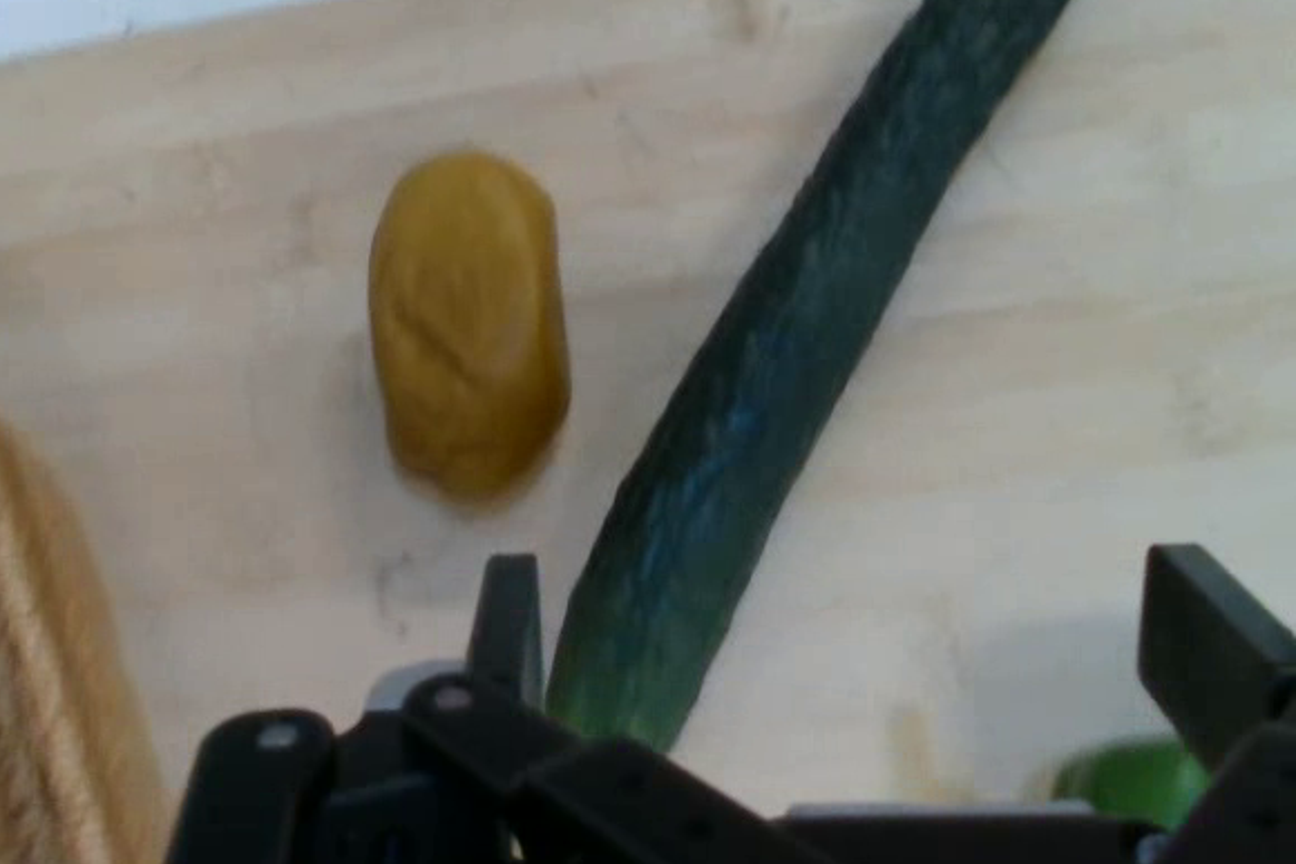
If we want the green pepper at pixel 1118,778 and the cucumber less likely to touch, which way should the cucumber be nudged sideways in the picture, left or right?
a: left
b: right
a
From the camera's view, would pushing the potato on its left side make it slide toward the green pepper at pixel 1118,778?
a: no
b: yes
b
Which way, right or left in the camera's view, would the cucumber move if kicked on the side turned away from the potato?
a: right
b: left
b
